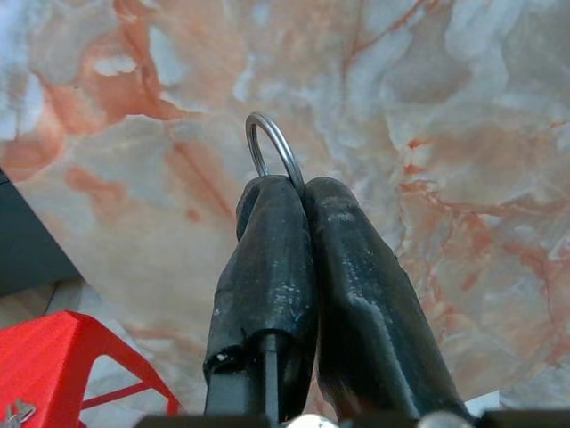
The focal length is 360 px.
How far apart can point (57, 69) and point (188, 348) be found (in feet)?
0.858

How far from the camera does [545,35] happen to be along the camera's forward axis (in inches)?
10.39

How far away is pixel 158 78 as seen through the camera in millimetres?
231

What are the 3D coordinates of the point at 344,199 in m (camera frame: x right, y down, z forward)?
(0.013, -0.003, 0.079)

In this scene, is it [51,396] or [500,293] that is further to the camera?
[51,396]

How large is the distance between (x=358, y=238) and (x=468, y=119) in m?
0.269

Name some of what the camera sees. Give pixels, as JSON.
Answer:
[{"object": "key ring", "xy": [272, 147]}]

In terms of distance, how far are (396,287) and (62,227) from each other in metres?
0.278

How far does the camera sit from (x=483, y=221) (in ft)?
1.119

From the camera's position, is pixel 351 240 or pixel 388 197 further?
pixel 388 197

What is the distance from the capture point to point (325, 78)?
0.250 metres

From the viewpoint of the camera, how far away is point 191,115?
24.5 centimetres

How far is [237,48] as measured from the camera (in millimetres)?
231

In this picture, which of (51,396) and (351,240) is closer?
(351,240)

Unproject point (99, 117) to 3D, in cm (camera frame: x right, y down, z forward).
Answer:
(-12.1, -6.2, 23.6)

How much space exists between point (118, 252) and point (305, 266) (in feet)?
0.867

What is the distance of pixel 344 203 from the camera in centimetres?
7.6

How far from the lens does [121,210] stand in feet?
0.886
